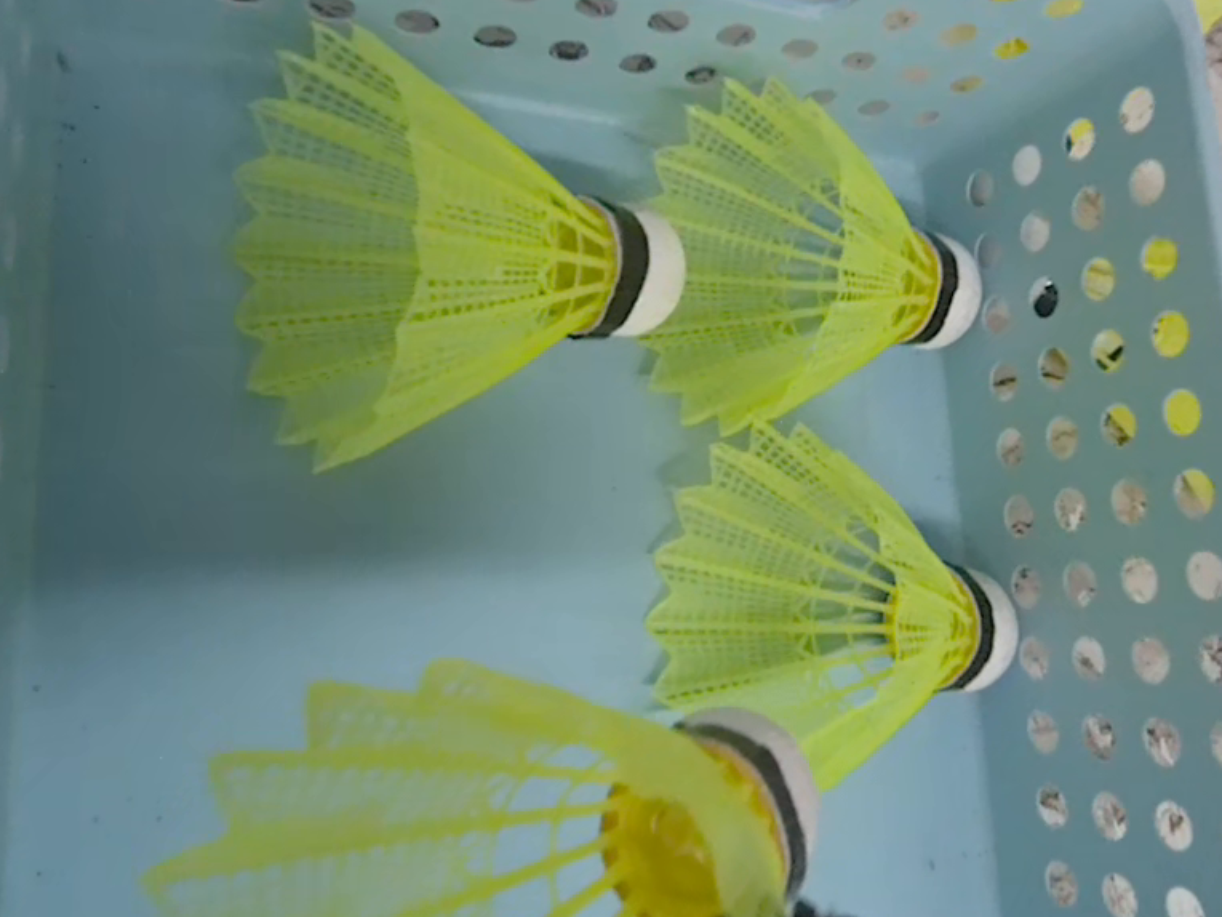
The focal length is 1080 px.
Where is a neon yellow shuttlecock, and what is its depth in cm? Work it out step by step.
Location: (419, 258)
Endpoints: (312, 444), (504, 139)
Apparent size = √((504 - 312)² + (444 - 139)²) = 360 px
Real size ≈ 5.9 cm
Depth = focal length · real size / apparent size = 1080 · 5.9 / 360 = 17.7 cm
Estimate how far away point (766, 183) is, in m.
0.220
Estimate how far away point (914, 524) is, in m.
0.254
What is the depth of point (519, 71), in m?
0.210
